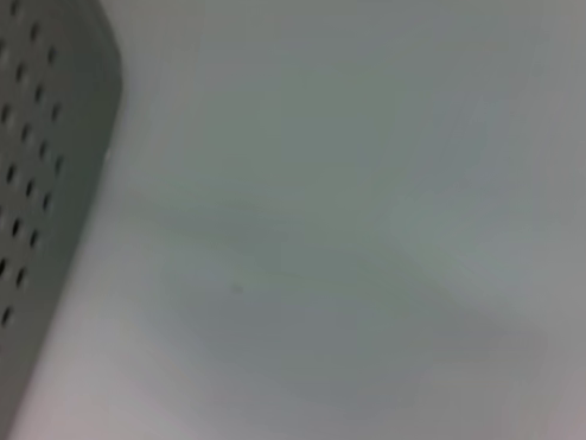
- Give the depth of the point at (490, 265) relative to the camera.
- 210mm
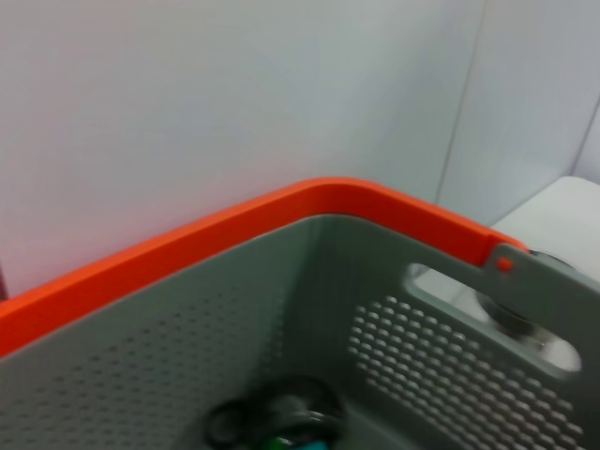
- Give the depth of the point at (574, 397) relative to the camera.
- 319mm
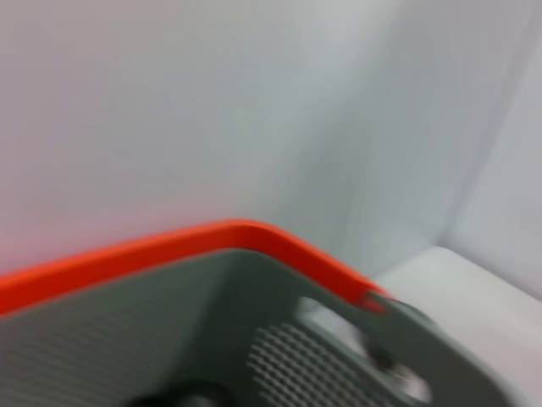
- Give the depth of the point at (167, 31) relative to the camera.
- 315mm
